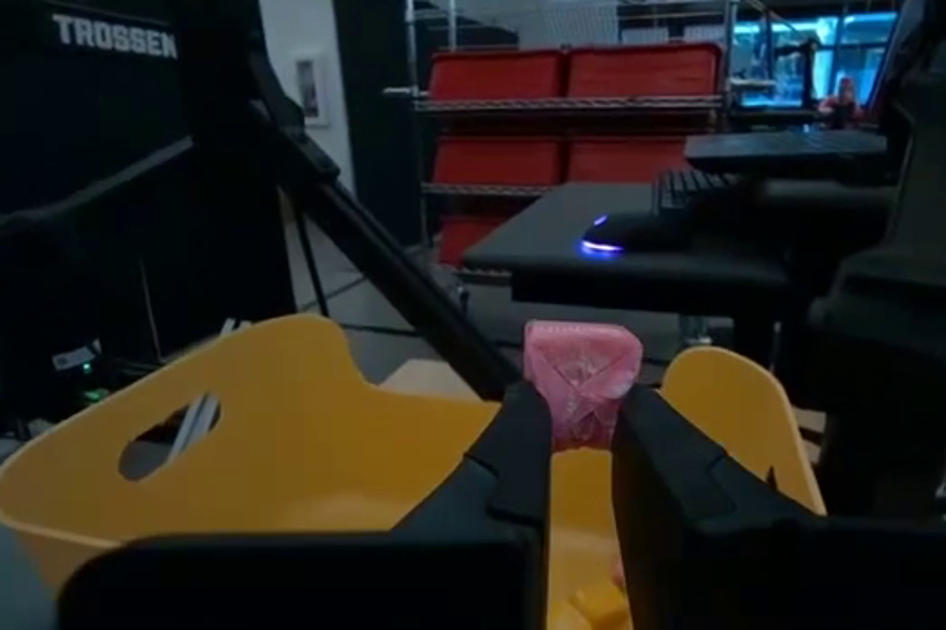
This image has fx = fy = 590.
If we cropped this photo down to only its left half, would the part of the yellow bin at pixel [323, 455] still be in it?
Yes
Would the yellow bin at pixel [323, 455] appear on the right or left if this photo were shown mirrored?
Right
